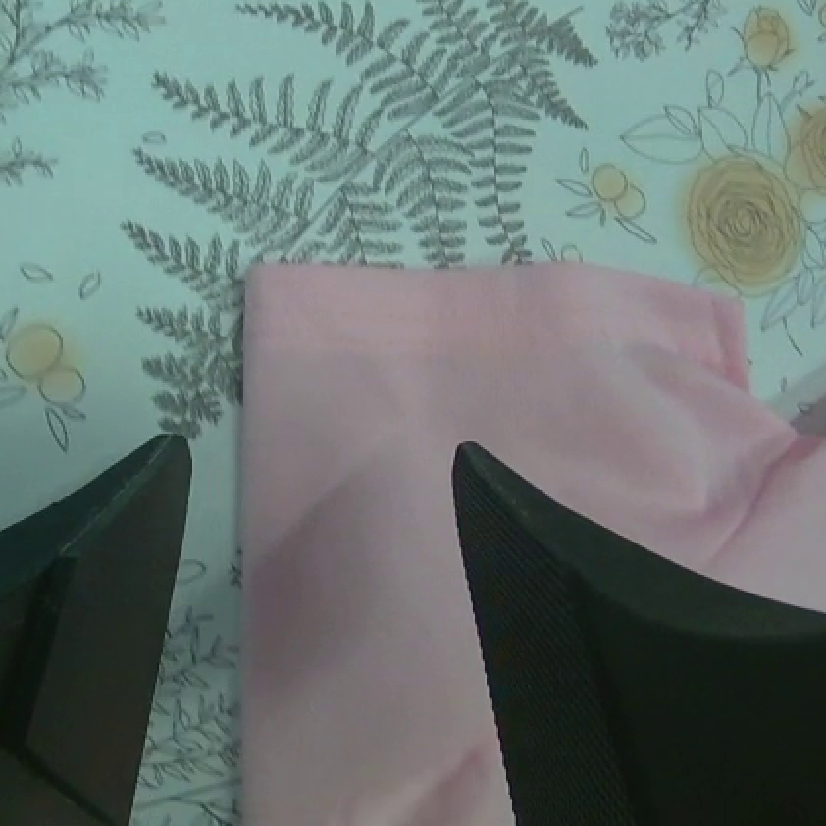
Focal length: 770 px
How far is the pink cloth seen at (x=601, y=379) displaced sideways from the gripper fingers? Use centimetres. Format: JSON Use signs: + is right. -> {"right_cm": 7.5}
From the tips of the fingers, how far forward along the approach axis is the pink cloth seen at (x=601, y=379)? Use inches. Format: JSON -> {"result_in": 1.8}
